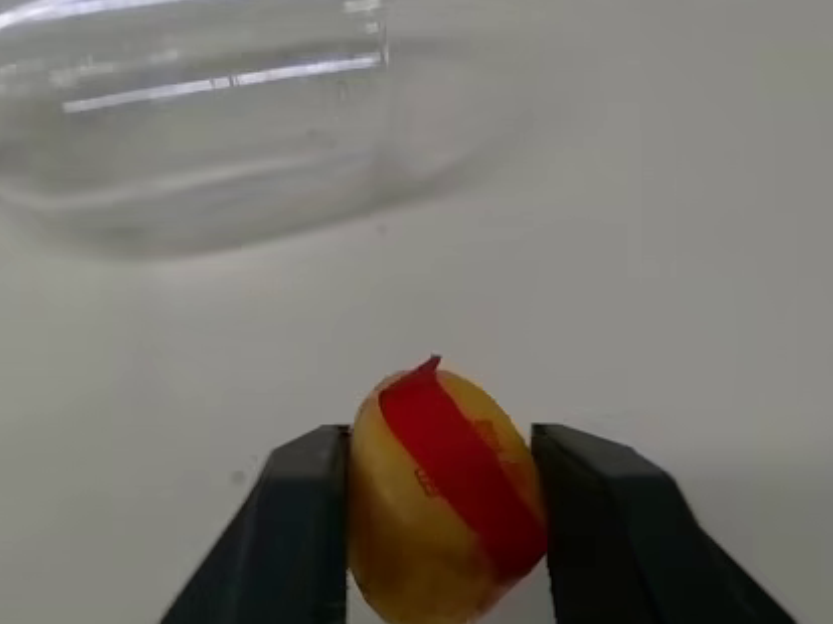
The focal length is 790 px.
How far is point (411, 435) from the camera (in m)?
0.09
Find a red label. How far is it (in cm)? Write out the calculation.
Location: (457, 459)
Endpoints: (403, 378), (536, 562)
Apparent span = sqrt((536 - 403)^2 + (562 - 378)^2) = 227 px
Real span ≈ 2.5 cm
Distance = focal length * real span / apparent span = 790 * 2.5 / 227 = 8.7 cm
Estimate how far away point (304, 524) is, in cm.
7.0
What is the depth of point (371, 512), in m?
0.08
